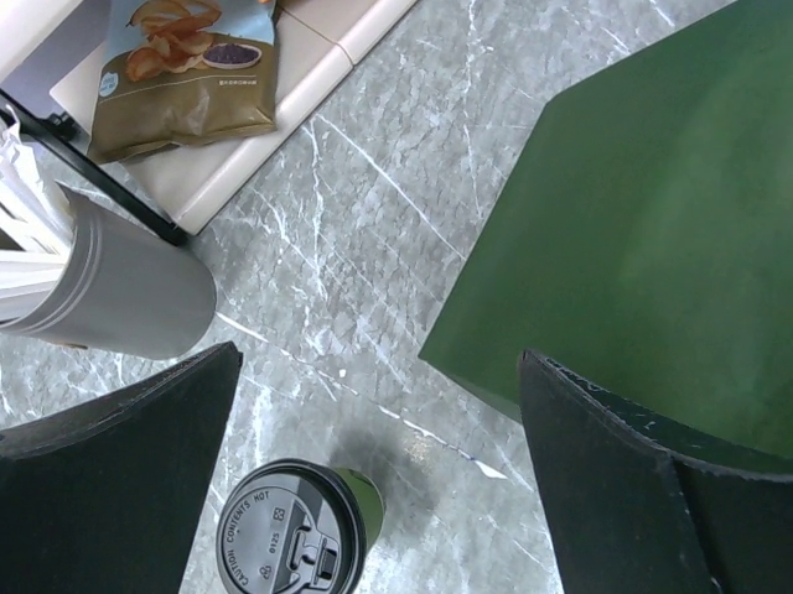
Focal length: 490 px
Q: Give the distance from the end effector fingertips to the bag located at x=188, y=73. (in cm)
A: 41.0 centimetres.
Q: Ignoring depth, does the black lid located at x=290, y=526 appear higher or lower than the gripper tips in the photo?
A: Lower.
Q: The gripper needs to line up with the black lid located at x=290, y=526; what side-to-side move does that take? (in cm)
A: Left 5.2 centimetres.
